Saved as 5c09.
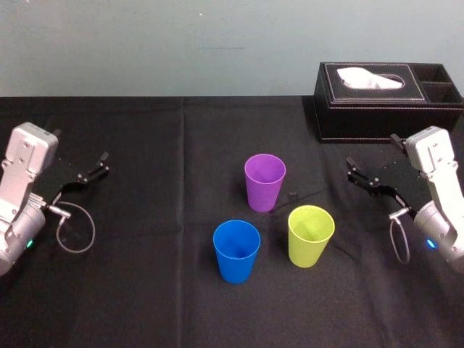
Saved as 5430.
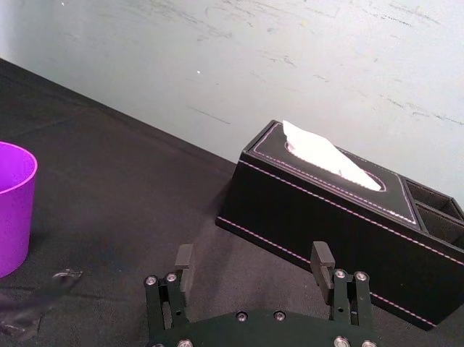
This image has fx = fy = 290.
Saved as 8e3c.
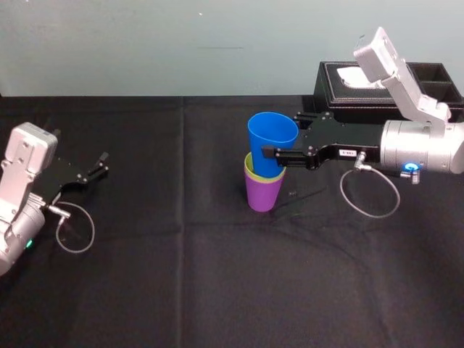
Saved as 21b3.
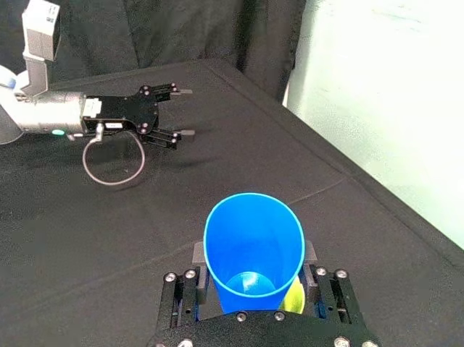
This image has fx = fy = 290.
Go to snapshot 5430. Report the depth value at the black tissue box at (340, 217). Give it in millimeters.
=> approx. 258 mm
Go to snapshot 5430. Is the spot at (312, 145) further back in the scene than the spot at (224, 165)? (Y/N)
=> N
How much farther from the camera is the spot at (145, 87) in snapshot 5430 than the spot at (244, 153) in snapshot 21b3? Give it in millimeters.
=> 223 mm
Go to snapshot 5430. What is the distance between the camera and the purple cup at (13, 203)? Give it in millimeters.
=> approx. 168 mm
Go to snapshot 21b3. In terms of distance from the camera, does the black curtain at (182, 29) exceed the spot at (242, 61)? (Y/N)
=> N
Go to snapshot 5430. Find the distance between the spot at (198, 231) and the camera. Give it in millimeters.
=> approx. 299 mm
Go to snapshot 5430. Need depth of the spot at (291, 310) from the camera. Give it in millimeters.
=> approx. 251 mm
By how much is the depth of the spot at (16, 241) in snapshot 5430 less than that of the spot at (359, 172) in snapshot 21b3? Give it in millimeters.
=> 287 mm
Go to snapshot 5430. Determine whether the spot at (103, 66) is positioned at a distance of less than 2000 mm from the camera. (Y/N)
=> Y
